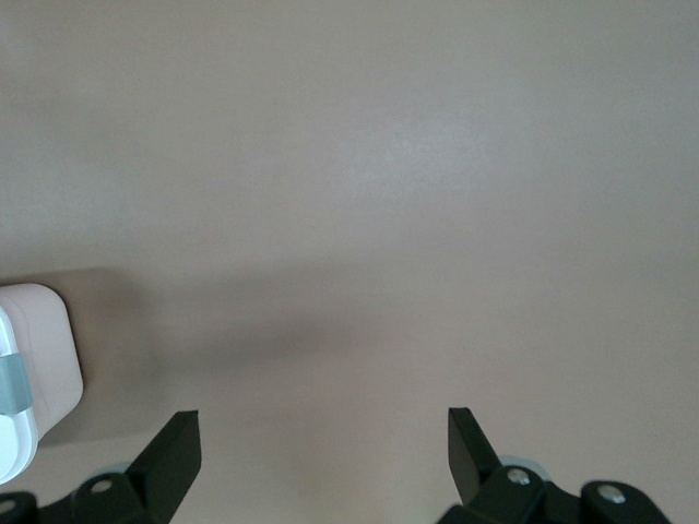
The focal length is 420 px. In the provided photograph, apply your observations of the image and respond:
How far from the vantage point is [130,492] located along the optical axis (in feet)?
0.347

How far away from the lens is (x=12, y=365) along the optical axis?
18.29 inches

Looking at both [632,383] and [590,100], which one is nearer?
[590,100]

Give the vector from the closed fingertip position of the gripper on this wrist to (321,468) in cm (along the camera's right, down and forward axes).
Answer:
(-3.5, 25.1, 47.2)

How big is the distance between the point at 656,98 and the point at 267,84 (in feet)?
1.703

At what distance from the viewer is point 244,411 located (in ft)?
2.043

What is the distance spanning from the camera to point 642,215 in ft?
1.901

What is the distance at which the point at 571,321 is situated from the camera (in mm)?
602

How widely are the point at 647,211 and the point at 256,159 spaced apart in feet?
1.779

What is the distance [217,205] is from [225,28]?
231 mm

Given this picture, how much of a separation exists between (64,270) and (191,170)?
9.18 inches

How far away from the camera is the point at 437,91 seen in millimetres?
558

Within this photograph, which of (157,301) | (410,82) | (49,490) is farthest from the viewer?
(49,490)

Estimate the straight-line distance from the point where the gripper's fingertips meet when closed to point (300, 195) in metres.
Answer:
0.446

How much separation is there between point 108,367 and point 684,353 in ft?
2.751

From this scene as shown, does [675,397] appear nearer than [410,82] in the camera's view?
No

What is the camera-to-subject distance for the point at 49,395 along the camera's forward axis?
1.722 ft

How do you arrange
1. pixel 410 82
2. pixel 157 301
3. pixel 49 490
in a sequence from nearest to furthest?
1. pixel 410 82
2. pixel 157 301
3. pixel 49 490

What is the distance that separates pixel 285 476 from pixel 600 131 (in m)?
0.668

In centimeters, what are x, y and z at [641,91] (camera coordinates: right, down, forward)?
(38.5, -23.0, 55.6)

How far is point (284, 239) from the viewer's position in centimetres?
58.7

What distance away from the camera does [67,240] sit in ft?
1.930

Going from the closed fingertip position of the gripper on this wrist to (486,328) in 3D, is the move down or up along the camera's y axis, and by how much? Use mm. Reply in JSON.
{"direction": "down", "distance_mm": 32}

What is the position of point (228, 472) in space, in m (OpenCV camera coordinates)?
(-0.187, 0.316, 0.636)

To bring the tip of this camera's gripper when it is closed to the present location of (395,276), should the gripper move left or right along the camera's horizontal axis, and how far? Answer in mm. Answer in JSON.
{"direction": "right", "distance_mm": 72}

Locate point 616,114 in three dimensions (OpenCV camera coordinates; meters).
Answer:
(0.354, -0.201, 0.561)
